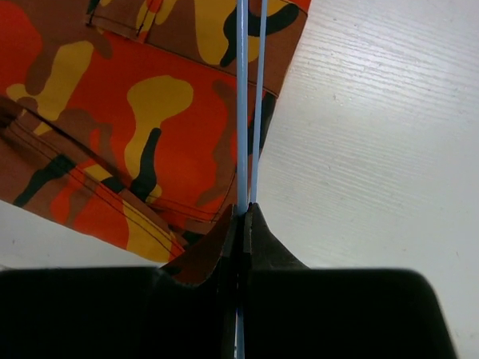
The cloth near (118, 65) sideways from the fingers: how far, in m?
0.105 meters left
